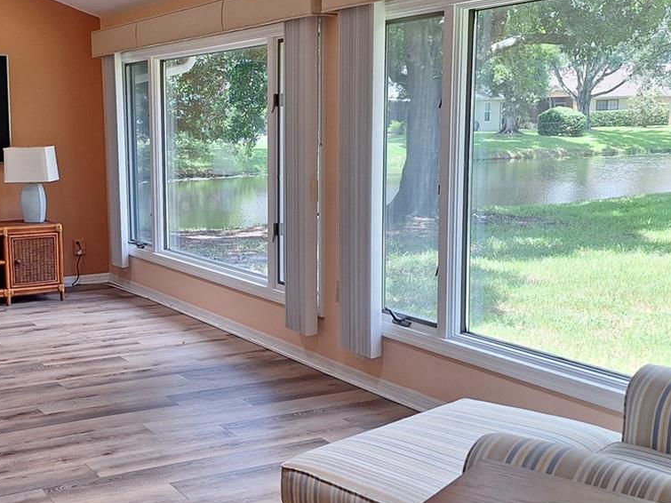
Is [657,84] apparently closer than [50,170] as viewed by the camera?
Yes

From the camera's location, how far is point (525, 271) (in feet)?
13.4

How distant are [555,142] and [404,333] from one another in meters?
1.20

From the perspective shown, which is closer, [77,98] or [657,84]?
[657,84]

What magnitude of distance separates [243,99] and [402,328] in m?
2.11

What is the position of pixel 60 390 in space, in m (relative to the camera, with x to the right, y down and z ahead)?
(-1.43, 0.72, 4.61)

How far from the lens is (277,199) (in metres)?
5.50

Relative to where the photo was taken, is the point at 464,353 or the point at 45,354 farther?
the point at 45,354

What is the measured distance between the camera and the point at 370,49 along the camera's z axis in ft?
14.6

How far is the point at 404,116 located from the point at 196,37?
2029mm

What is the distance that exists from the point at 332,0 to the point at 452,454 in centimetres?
269

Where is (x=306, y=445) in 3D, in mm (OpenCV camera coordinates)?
(-128, 828, 3909)

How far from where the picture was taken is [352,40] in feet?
14.9

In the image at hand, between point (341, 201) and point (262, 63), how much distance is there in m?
1.38

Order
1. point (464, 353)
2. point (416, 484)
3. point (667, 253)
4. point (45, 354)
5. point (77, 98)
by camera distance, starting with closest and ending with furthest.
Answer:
point (416, 484), point (667, 253), point (464, 353), point (45, 354), point (77, 98)

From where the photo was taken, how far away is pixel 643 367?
273cm

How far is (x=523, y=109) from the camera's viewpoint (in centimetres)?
402

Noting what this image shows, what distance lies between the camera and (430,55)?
14.2ft

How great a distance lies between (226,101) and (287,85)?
115 centimetres

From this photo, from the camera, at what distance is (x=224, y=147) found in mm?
6187

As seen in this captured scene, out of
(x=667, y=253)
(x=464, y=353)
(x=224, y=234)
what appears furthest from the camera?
(x=224, y=234)

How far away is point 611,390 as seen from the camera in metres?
3.59

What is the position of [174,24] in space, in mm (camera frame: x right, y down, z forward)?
(-1089, -1536, 6142)
